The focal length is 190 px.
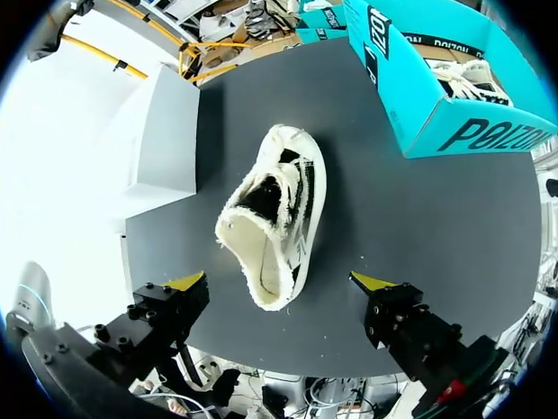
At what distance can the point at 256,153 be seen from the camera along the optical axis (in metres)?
0.32

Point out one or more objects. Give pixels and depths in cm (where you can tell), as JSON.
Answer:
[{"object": "shoebox", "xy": [440, 112]}, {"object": "shoe", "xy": [273, 212], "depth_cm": 18.9}]

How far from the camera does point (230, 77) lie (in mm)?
366

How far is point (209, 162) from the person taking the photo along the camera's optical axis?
1.178 ft

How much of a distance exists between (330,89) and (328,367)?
1.601 ft

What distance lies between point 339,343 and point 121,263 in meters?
1.18

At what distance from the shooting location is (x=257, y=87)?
33.3 centimetres

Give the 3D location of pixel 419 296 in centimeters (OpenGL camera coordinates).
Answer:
(6.6, -4.1, -6.4)

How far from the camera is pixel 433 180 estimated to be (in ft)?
0.69

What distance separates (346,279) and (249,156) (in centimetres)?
25.6

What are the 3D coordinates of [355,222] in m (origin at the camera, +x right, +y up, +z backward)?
(0.106, -0.018, -0.252)

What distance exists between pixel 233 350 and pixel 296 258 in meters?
0.28

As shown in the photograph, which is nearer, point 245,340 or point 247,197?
point 247,197

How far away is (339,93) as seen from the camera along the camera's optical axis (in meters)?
0.27

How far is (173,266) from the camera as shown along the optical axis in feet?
1.26

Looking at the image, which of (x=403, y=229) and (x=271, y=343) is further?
(x=271, y=343)

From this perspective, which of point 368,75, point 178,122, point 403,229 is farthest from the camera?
point 178,122

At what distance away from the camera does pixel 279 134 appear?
0.716 feet
